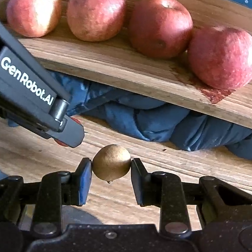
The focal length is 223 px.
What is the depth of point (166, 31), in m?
0.187
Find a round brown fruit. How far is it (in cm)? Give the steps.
Pixel: (111, 163)
Opposite edges: (97, 177), (126, 149)
Apparent span = sqrt((126 - 97)^2 + (177 - 149)^2) = 40 px
Real span ≈ 2.6 cm
Depth = focal length * real span / apparent span = 223 * 2.6 / 40 = 14.5 cm
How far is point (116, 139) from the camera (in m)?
0.229
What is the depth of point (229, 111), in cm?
17.6
